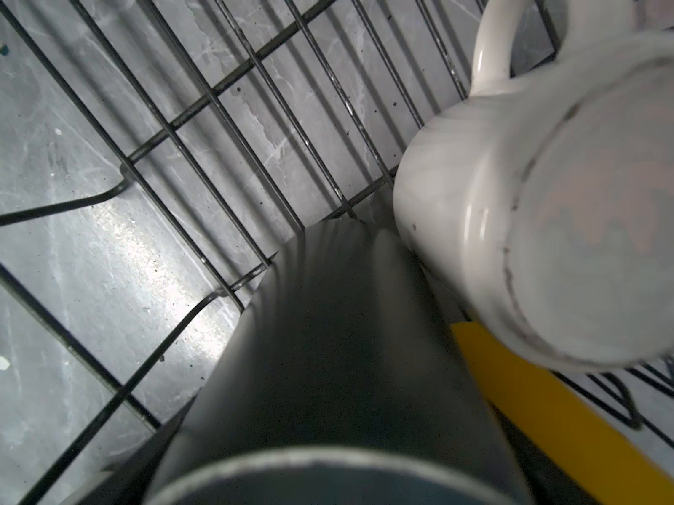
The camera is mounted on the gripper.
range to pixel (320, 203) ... 6.6 inches.
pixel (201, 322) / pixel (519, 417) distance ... 6.6 inches.
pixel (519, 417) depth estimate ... 3.9 inches.
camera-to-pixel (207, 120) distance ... 6.0 inches.
